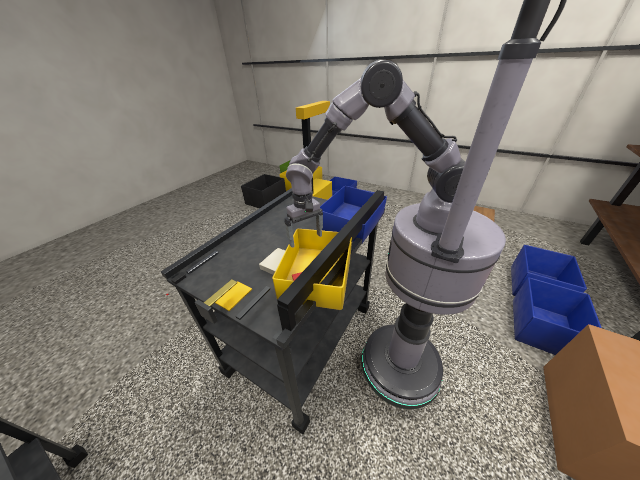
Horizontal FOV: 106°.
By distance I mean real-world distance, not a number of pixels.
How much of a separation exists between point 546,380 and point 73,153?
475.2 cm

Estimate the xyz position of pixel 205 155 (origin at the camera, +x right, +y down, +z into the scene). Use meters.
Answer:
(-1.982, -1.463, 4.166)

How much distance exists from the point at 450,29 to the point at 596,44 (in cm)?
121.1

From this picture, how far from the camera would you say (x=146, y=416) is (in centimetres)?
135.9

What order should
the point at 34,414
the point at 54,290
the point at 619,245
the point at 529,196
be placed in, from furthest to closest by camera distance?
the point at 529,196 > the point at 54,290 > the point at 619,245 > the point at 34,414

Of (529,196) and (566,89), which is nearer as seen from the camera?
(566,89)

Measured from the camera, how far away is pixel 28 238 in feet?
8.691

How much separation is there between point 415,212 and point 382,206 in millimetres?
410

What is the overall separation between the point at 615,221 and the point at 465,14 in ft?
7.630

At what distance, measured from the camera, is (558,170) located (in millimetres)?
2615

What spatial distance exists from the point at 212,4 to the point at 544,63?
4.354 metres

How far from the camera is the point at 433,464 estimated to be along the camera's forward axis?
3.812 feet

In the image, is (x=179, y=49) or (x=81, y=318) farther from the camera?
(x=179, y=49)

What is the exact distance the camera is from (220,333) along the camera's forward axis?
1.185 meters

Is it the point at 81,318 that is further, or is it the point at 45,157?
the point at 45,157

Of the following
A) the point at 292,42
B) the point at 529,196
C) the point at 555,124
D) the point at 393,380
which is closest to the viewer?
the point at 393,380

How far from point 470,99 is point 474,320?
239.7cm

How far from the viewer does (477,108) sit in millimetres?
2689

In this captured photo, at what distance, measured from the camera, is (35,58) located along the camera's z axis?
7.717 ft

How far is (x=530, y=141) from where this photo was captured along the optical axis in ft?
8.556

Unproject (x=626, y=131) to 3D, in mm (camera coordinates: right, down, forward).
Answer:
(2844, -1007, 2233)

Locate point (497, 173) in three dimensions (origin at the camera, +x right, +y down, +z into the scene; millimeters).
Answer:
(2146, -804, 2910)

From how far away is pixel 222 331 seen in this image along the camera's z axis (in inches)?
46.98
